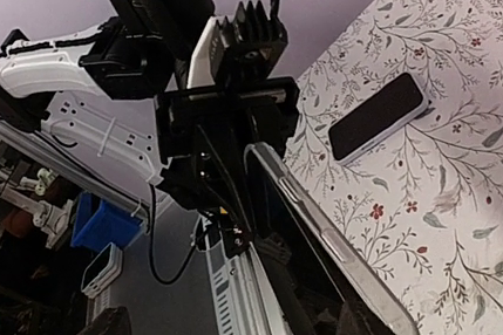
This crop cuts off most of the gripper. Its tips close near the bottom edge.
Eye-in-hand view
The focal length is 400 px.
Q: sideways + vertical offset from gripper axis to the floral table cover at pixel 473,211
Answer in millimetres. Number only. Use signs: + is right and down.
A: 241, 135
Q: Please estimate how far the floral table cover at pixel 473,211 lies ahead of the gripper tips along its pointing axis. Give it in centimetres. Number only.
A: 20.5
